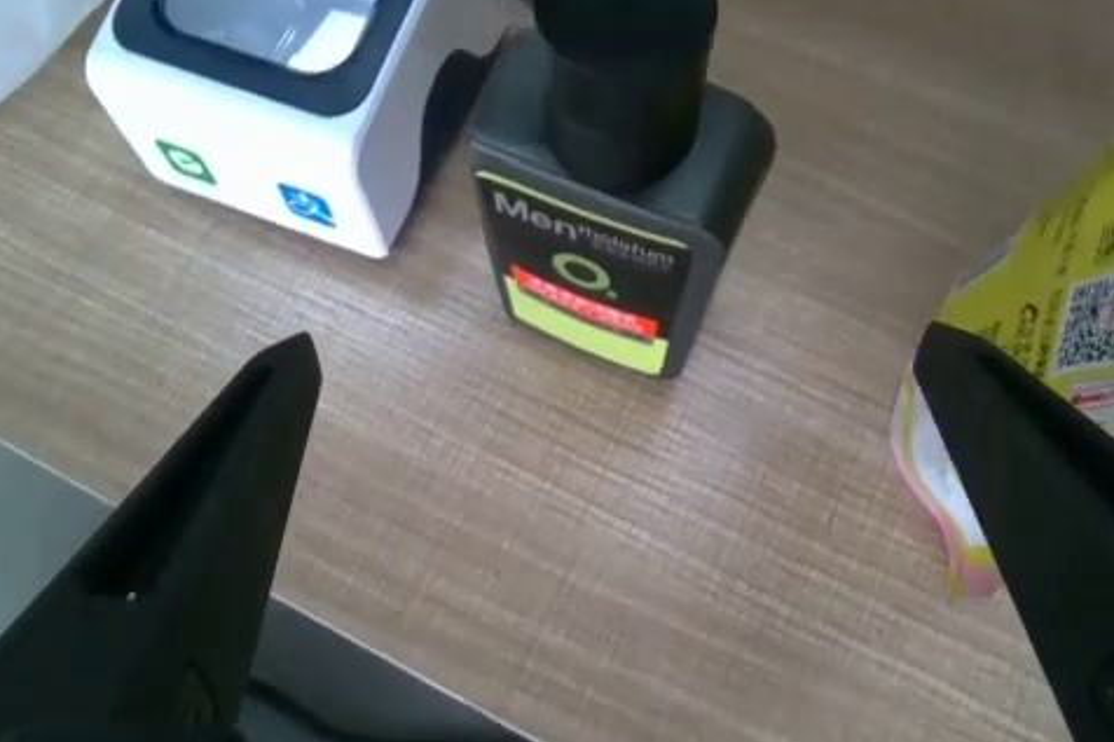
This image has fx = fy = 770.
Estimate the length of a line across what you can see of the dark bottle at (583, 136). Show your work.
Actual size ≈ 6.1 cm
Edges: (484, 94), (747, 206)
Size in pixels = √((747 − 484)² + (206 − 94)²) = 286 px
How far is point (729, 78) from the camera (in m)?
0.279
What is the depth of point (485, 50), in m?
0.271
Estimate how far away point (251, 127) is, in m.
0.215
